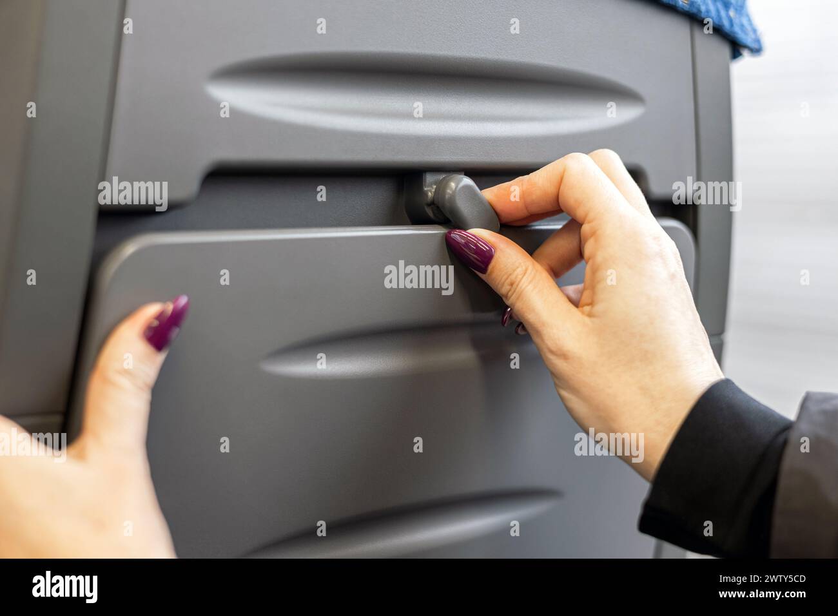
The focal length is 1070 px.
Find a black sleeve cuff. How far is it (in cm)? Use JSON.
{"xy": [718, 476], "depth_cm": 49.0}
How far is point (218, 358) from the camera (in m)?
0.480
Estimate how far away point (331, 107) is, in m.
0.497
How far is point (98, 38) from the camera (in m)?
0.439
